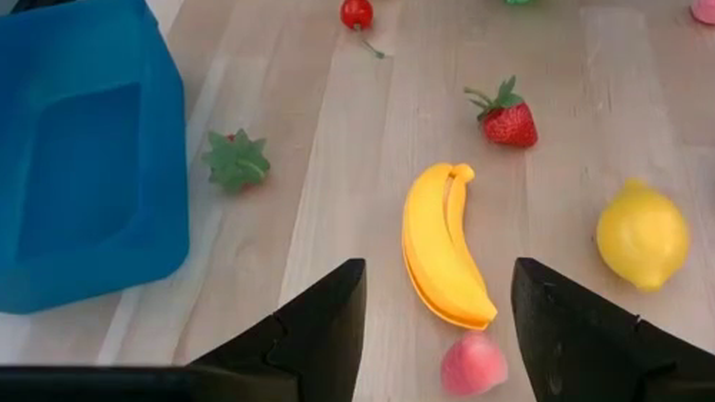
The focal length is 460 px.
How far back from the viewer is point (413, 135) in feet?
1.01

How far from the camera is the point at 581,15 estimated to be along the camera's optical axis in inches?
13.39

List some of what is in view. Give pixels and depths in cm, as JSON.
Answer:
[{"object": "banana", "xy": [442, 243], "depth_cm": 23.4}]

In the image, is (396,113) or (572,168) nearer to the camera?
(572,168)

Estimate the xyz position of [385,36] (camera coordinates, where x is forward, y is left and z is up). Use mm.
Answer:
(356, -22, 127)

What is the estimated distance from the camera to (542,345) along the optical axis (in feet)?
0.28

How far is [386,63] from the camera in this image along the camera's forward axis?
342mm

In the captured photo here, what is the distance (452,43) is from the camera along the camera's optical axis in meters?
0.34

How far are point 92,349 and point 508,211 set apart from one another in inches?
9.73

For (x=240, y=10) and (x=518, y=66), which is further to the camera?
(x=240, y=10)

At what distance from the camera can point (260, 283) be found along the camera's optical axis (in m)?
0.27

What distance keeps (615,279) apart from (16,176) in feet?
1.25

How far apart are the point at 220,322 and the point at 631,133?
0.28 m

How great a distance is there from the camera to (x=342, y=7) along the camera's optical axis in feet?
1.16

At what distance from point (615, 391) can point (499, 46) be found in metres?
0.32

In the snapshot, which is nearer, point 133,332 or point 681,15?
point 133,332

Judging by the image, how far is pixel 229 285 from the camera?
27.1cm

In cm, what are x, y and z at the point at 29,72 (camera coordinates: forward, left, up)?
(34.8, 23.2, 9.1)
